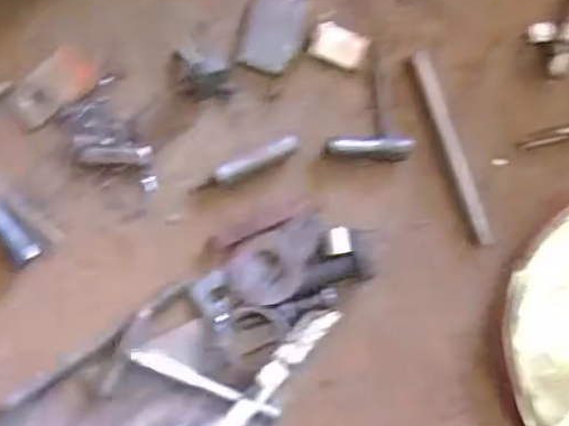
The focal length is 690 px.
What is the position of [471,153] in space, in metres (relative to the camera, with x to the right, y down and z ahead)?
(0.114, -0.037, 0.435)

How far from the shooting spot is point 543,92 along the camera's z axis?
44.3 cm

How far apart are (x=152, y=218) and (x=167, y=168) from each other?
0.101 ft

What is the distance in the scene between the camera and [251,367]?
0.402 m

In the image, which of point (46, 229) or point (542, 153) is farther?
point (542, 153)

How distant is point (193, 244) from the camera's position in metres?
0.410

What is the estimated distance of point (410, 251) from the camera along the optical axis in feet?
1.411

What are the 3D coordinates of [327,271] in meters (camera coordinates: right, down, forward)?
(0.024, 0.034, 0.407)

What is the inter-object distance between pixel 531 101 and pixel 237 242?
0.665ft

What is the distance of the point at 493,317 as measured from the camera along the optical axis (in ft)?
1.413

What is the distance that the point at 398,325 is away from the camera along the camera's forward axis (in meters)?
0.431

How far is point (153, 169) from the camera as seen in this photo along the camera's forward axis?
0.405 m

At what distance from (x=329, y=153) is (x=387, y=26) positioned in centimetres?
8.5

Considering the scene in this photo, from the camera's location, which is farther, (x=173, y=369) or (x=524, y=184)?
(x=524, y=184)

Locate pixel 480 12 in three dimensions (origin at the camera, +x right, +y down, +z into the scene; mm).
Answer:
(119, -122, 433)

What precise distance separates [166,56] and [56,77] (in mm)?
66

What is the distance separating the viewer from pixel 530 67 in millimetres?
442

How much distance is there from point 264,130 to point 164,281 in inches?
4.28

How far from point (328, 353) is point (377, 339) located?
0.033 metres

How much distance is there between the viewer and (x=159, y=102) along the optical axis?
408 mm

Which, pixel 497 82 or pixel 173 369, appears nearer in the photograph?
pixel 173 369
